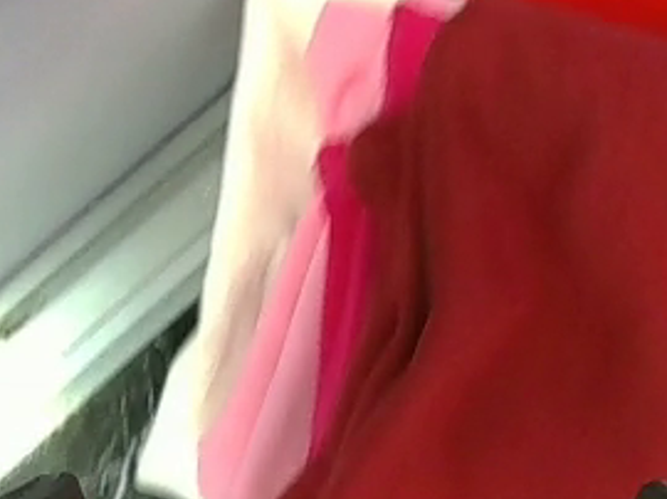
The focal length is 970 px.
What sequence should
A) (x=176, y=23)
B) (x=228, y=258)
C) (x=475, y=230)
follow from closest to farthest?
(x=475, y=230) < (x=228, y=258) < (x=176, y=23)

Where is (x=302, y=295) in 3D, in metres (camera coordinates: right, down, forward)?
(-0.008, 0.012, 0.242)

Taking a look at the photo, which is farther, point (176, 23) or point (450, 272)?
point (176, 23)

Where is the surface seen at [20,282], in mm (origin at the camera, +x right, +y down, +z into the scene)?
(-125, 14, 393)

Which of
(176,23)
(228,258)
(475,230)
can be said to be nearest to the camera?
(475,230)

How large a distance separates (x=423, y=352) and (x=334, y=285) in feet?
0.106

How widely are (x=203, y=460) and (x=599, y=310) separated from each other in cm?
13.7

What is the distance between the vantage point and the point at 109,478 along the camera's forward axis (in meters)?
0.356

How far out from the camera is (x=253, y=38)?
0.870ft

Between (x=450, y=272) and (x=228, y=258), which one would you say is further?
(x=228, y=258)

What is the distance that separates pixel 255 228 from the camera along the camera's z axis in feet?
0.891

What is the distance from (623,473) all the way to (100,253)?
0.252 metres

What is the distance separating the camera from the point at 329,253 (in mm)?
221

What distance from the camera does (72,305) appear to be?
394 millimetres

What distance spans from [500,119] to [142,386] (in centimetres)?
21.1

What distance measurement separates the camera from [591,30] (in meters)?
0.200

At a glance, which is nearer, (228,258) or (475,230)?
(475,230)

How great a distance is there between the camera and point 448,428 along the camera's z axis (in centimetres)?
20.2

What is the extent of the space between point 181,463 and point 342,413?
102 millimetres

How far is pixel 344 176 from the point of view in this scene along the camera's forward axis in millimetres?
215

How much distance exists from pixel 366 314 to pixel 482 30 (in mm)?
62

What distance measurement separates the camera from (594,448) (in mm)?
205

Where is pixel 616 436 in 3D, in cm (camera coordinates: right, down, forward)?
(6.2, 4.0, 20.4)
